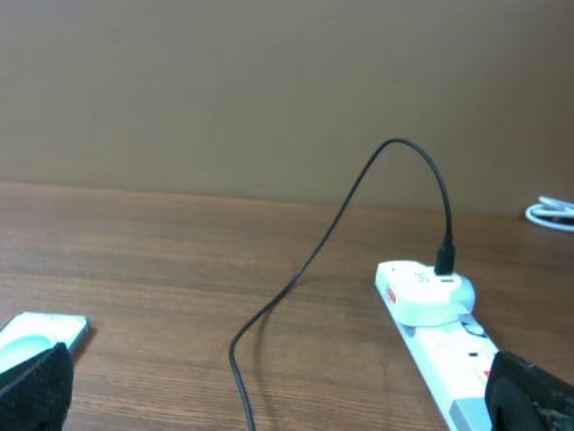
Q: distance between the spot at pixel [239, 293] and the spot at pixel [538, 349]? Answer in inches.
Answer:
10.9
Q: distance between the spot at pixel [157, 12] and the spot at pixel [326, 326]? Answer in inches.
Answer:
17.5
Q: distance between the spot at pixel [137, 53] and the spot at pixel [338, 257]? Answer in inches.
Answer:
14.9
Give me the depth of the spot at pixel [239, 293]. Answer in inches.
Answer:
17.0
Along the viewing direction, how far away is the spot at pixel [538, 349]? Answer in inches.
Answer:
15.0
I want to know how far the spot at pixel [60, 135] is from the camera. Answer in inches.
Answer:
24.9
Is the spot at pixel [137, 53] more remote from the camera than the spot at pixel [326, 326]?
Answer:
yep
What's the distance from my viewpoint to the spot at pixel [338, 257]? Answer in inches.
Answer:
20.1
